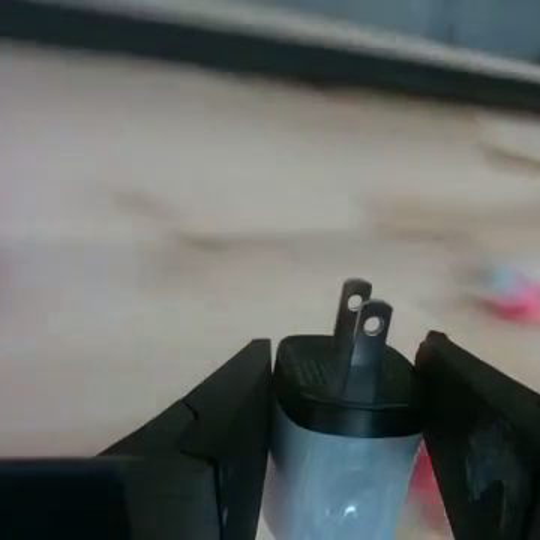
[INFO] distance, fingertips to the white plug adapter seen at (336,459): 3 cm
